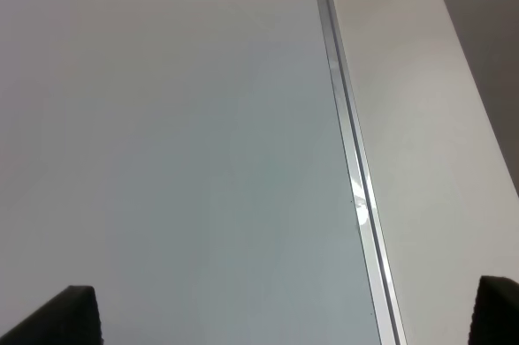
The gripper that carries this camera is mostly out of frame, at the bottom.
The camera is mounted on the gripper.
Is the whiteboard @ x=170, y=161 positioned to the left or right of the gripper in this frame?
left

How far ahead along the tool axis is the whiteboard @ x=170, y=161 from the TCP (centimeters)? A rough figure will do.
31

